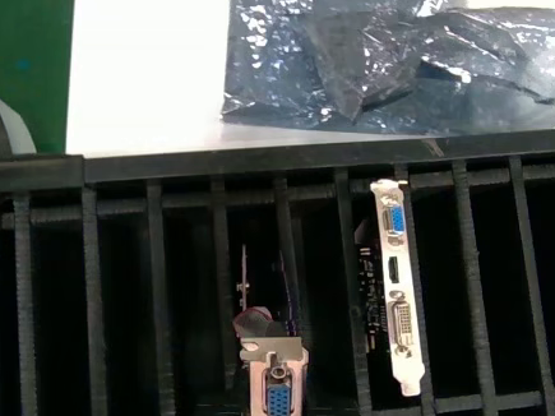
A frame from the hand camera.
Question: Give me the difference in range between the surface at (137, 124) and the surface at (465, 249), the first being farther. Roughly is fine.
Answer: approximately 11cm

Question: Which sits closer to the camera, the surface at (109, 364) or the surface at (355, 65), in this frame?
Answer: the surface at (109, 364)

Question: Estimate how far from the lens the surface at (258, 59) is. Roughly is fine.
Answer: approximately 44cm

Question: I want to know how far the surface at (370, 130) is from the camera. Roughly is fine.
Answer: approximately 46cm

